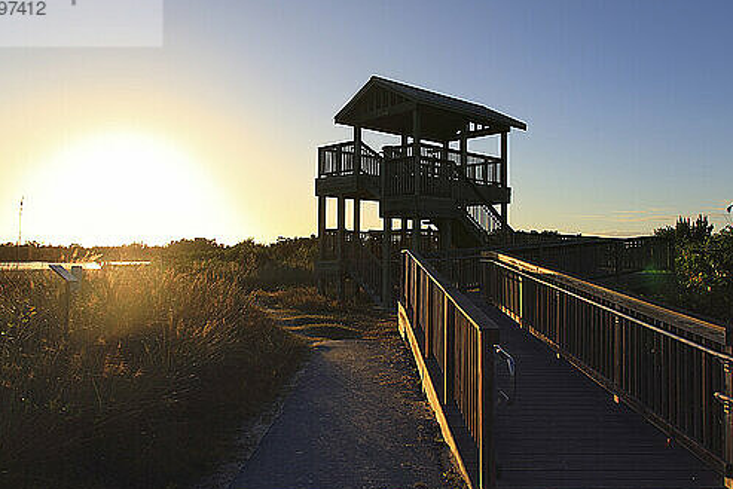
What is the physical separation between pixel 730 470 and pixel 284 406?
491cm

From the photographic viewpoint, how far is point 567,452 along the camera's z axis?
15.7 feet

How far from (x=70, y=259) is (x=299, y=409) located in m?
8.07

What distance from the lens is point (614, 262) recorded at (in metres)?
16.3

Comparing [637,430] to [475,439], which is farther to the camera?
[637,430]

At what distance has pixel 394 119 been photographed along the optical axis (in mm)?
19519

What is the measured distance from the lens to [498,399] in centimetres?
604

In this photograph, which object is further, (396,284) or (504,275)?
(396,284)

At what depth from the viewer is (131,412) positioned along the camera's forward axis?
18.6 ft

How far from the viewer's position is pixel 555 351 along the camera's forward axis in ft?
25.1

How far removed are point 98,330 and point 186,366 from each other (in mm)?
1606

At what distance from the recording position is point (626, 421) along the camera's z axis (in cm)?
542

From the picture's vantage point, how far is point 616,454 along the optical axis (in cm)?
474

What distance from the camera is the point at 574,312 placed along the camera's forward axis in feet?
22.9

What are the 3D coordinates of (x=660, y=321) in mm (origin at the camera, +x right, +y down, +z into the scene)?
(2760, 724, 5328)

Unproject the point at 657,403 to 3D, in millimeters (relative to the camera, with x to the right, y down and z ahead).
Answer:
(2694, 1469, 5268)

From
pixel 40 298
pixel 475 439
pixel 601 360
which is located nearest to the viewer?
pixel 475 439

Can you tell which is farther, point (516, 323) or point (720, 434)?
point (516, 323)

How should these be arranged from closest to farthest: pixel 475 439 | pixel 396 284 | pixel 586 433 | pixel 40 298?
pixel 475 439, pixel 586 433, pixel 40 298, pixel 396 284

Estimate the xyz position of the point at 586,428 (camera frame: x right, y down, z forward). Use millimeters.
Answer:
(2028, 1696, 5274)

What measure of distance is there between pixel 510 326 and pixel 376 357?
2446 millimetres

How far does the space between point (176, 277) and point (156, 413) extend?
6.71m

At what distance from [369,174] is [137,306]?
33.8ft
